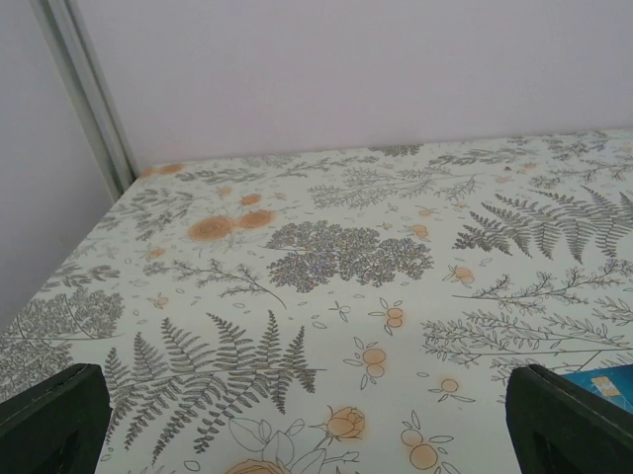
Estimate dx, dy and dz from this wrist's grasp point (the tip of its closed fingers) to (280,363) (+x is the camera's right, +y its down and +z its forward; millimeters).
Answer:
(-19, 39, 151)

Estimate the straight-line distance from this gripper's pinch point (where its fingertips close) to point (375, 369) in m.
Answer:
0.151

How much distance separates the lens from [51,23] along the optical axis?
404 millimetres

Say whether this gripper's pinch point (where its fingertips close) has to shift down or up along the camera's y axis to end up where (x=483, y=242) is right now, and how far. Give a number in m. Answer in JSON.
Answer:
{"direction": "up", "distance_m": 0.030}

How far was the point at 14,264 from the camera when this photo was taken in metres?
0.353

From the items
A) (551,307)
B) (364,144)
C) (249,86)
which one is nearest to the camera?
(551,307)

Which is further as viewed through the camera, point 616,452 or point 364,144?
point 364,144

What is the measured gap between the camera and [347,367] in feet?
0.786

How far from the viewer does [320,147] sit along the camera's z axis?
0.495m

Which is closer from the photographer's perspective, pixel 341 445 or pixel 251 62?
pixel 341 445

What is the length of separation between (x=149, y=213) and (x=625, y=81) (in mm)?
489

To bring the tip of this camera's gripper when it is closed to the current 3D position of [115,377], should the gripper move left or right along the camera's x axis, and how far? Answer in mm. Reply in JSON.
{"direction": "left", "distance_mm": 118}

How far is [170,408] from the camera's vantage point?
228mm

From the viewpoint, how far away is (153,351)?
26.4cm

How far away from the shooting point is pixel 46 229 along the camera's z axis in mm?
394

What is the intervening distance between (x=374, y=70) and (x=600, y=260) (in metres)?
0.273

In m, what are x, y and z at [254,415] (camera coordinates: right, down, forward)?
(-0.032, 0.093, 0.221)

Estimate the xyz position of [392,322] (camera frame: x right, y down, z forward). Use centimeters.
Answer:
(4.6, 5.2, 26.4)

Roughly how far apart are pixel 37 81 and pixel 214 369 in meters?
0.337

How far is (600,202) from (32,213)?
486 millimetres

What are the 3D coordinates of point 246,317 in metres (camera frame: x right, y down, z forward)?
(-0.046, 0.053, 0.281)

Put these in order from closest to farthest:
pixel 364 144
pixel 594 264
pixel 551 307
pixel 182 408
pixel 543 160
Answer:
pixel 182 408 < pixel 551 307 < pixel 594 264 < pixel 543 160 < pixel 364 144

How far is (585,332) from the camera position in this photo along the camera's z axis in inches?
9.60

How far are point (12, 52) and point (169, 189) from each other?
18.1cm

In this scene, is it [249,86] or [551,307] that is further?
[249,86]

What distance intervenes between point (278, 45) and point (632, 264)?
356 millimetres

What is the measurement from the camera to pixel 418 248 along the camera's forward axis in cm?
32.3
